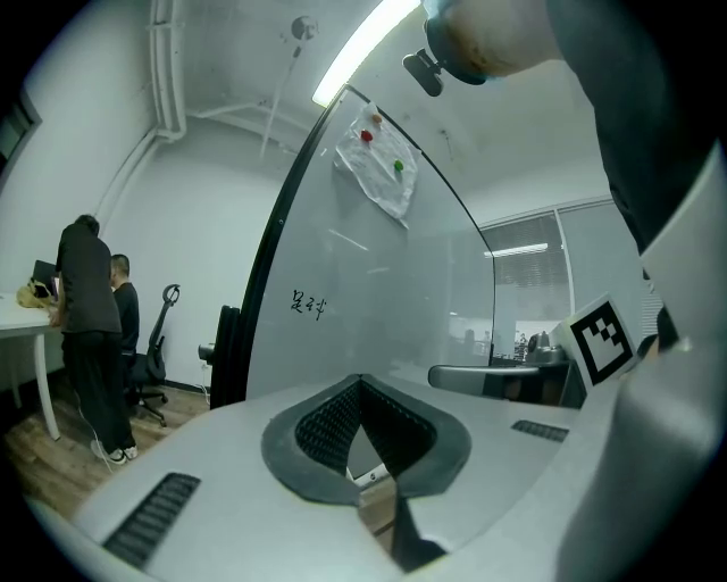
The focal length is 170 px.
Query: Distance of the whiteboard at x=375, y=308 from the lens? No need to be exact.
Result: approximately 11 inches
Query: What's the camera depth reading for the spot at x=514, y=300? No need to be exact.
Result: approximately 53 inches
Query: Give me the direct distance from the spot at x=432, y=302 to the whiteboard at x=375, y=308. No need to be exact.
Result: approximately 8 inches
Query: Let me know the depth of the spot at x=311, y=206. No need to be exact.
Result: approximately 9 inches
